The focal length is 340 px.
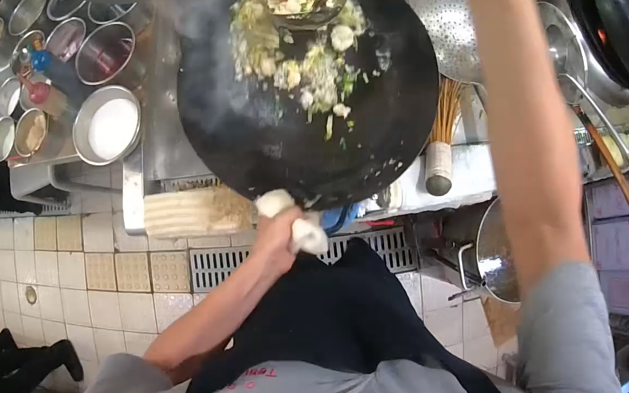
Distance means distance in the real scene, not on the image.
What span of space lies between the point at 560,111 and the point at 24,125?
39.65 inches

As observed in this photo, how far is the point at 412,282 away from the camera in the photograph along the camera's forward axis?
1.362 m

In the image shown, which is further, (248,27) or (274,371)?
(248,27)

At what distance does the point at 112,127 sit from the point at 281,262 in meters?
0.452

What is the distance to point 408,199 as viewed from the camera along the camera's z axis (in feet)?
1.916

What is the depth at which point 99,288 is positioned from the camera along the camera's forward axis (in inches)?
52.91

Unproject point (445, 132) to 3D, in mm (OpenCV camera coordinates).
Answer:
(258, -118, 612)

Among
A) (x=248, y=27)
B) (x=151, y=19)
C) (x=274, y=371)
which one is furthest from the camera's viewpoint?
(x=151, y=19)

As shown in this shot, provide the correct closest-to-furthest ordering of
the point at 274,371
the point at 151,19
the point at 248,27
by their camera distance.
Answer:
1. the point at 274,371
2. the point at 248,27
3. the point at 151,19

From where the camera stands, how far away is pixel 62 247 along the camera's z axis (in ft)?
4.558

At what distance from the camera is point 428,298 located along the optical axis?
1380 millimetres

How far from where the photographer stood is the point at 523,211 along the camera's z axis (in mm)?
250

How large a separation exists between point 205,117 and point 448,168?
43.1 centimetres

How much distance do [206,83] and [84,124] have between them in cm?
32.5

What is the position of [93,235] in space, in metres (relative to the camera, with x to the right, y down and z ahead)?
(-1.079, 0.221, 1.391)

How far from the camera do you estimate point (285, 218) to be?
476mm

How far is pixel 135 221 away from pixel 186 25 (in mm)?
413

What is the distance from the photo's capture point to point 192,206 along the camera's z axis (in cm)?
63.6

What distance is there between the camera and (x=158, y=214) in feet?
2.087

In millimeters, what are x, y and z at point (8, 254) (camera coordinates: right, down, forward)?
(-1787, 414, 1345)

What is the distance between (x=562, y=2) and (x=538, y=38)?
35.44 inches
